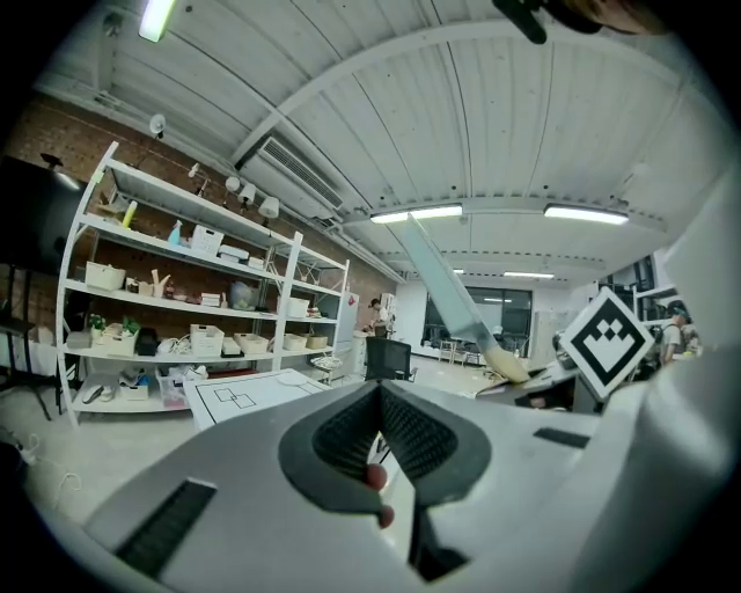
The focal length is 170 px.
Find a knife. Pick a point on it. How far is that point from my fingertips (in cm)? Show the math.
Where the fingertips would meet: pixel (386, 376), depth: about 11.0 cm
Knife: pixel (447, 290), depth: about 17.8 cm
Forward = object depth - fingertip depth = 17.8 - 11.0 = 6.8 cm
Right of the fingertips: about 7.0 cm
Down from the fingertips: about -6.0 cm
Total distance = sqrt(forward^2 + right^2 + down^2) = sqrt(6.8^2 + 7.0^2 + (-6.0)^2) = 11.5 cm
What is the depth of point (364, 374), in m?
3.40
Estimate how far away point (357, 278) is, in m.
4.22
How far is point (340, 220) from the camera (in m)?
2.91
